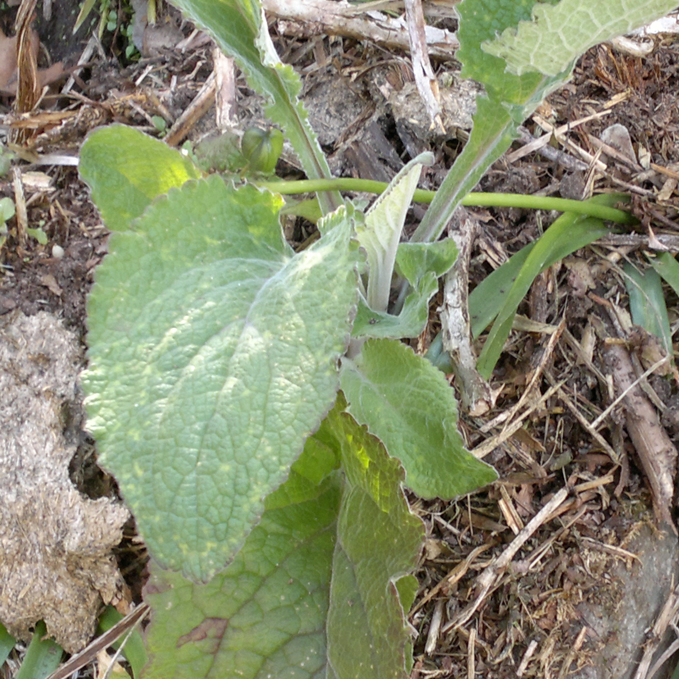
What size is the leaf petiole @ (465, 203) along its longest edge (inches)?
Answer:
3.3 in.
How far should the jaws open to grab the leaf petiole @ (465, 203) (inches)?
Answer:
0.1 in.
width of the grass blade @ (523, 279) (inches)?
Answer:
0.3 in.
Please tell me the depth of the grass blade @ (523, 279) as seen from the camera. (in inches)
Answer:
9.9 in.
